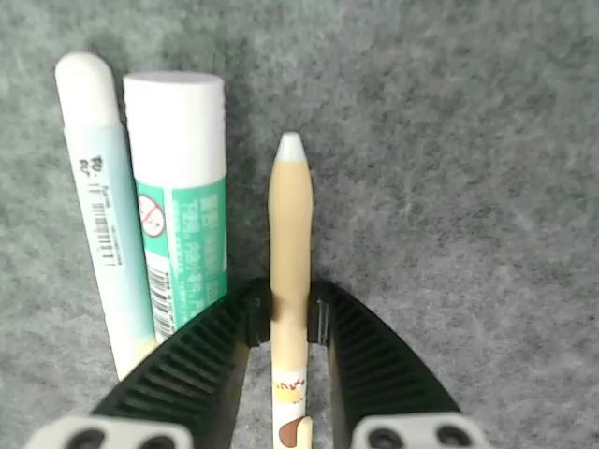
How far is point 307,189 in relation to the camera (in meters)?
0.104

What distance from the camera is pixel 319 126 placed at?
103 millimetres

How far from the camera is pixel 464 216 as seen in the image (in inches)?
4.41

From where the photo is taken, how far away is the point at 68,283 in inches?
5.02

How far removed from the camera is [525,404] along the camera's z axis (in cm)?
14.1

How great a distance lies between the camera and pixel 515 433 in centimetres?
14.8

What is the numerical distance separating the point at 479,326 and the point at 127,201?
0.106 meters

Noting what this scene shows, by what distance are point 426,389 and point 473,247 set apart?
4.6 centimetres

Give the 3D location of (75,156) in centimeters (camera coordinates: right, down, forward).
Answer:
(-5.0, -1.5, 9.8)

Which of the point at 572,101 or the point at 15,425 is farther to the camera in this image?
the point at 15,425

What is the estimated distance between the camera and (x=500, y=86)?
0.319ft

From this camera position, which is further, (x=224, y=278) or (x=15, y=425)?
(x=15, y=425)

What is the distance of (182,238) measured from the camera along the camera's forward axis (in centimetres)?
9.9

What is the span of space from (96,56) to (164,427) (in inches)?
3.18

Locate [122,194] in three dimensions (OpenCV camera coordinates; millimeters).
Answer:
(-42, -7, 104)

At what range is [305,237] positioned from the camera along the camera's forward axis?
0.359 ft

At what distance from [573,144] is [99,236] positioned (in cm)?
11.8

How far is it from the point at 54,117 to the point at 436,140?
0.094 meters

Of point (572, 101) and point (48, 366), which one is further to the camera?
point (48, 366)

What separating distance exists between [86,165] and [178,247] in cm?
2.8

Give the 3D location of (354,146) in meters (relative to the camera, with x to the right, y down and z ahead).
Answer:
(0.015, -0.018, 0.105)
